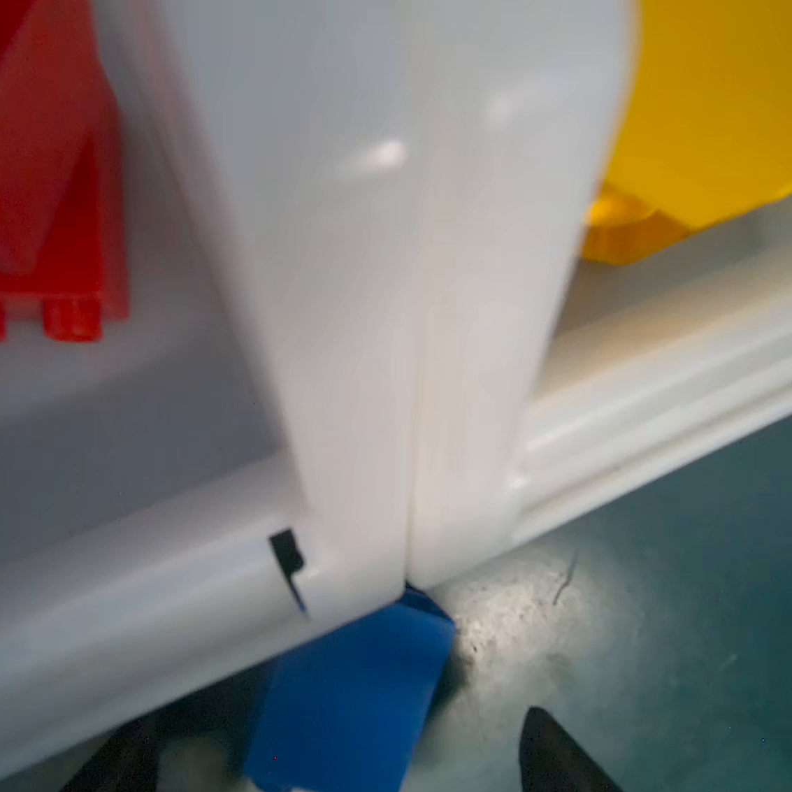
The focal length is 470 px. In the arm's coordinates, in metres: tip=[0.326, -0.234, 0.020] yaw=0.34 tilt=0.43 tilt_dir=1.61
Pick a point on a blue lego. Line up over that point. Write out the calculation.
Blue lego: pixel (347, 697)
Going straight down, the gripper lands at: (331, 730)
Gap right in the picture ≈ 0.002 m
Gap up in the picture ≈ 0.009 m
Picture right, in the arm's axes = (cos(yaw), sin(yaw)) = (cos(0.34), sin(0.34)) = (0.943, 0.333)
Picture up, in the arm's axes = (-sin(yaw), cos(yaw)) = (-0.333, 0.943)
Move = gap right · picture right + gap up · picture up = 0.002 · (0.943, 0.333) + 0.009 · (-0.333, 0.943) = (-0.001, 0.009) m
New position = tip + move = (0.326, -0.234) + (-0.001, 0.009) = (0.325, -0.225) m
Length of the move = √((-0.001)² + 0.009²) = 0.009 m
Lined up before moving (within 0.02 m)? 0.009 < 0.02, so yes
